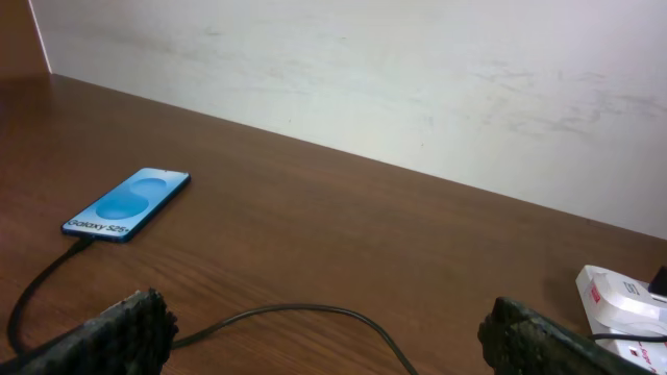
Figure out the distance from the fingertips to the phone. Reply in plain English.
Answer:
The gap is 38.2 cm.
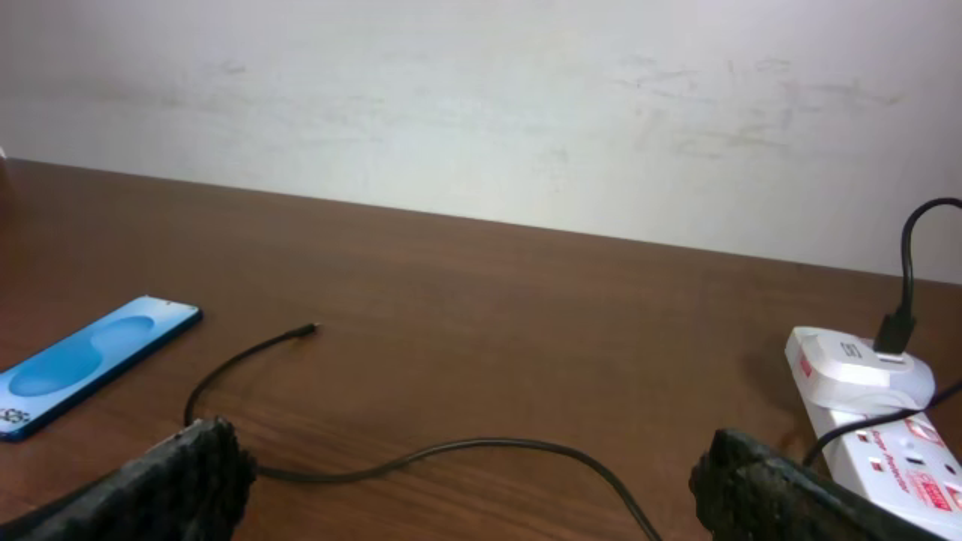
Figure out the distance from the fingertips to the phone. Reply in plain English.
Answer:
The gap is 40.5 cm.
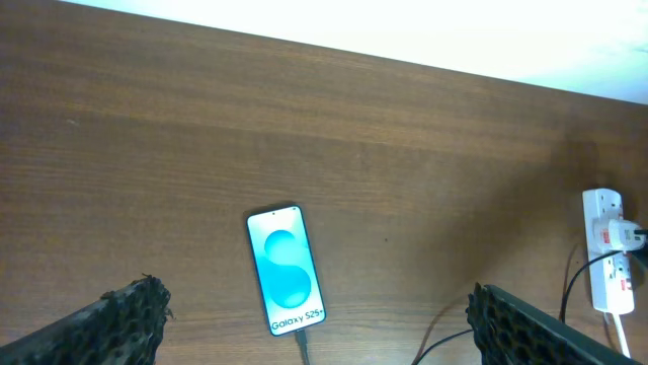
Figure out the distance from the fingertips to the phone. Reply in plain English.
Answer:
The gap is 35.7 cm.
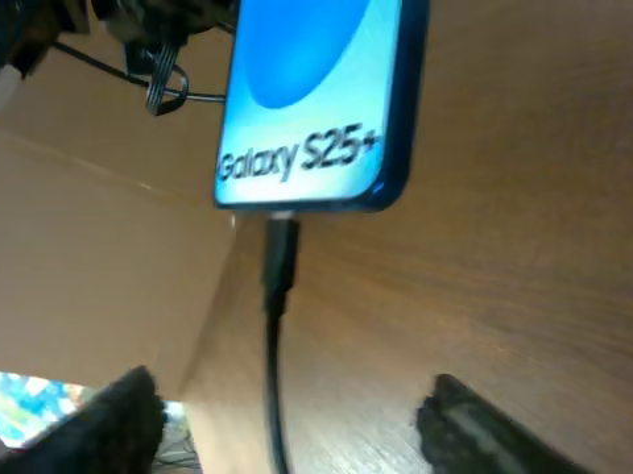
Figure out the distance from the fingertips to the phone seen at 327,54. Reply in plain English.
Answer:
The gap is 7.9 cm.
